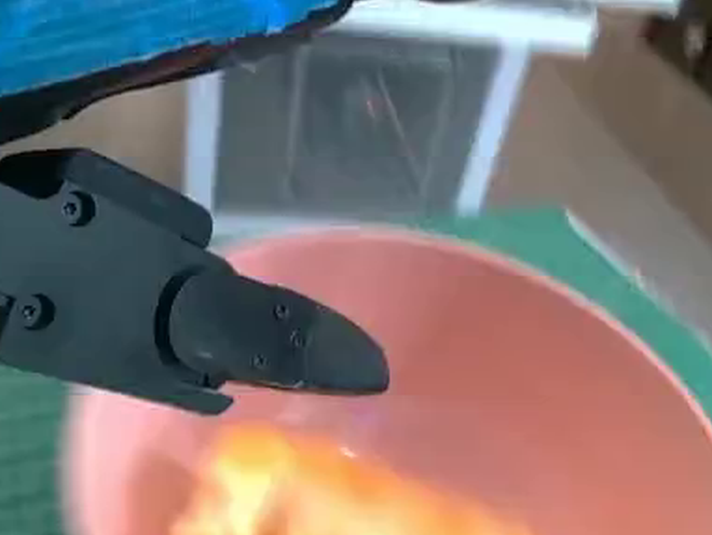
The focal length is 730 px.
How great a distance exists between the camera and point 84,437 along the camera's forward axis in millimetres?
180

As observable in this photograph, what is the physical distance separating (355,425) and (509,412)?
0.198ft

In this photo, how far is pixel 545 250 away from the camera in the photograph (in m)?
0.48

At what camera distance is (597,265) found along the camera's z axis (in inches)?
18.93

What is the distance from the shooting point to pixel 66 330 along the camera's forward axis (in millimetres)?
84

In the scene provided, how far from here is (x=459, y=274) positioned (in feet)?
0.96

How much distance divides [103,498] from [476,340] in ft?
0.52

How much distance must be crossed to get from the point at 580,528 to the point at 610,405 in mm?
43

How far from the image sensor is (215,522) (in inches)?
7.33

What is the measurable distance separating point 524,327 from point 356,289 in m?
0.07

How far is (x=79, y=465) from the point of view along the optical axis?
0.17 m

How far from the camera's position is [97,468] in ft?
0.59

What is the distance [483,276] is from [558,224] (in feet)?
0.81

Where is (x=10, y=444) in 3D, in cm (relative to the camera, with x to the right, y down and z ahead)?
(-13.8, 7.0, 29.4)

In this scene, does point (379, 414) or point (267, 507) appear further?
point (379, 414)

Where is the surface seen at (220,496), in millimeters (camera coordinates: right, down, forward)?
(-34, 58, 190)

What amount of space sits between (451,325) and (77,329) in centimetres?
22.1

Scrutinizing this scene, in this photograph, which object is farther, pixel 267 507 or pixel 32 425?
pixel 32 425

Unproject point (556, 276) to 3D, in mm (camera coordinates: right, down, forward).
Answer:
(126, 5, 462)

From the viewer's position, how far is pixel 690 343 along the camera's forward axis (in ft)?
1.41
